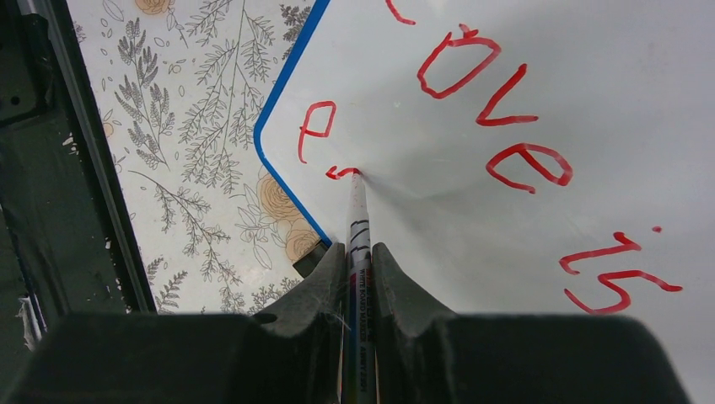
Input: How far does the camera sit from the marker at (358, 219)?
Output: 15.8 cm.
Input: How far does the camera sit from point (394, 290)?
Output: 9.4 cm.
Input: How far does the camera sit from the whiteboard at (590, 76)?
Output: 11.2 cm.
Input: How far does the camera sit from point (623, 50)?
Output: 10.4 cm.
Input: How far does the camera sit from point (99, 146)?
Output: 26.1 cm.
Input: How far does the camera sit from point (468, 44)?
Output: 12.9 cm.
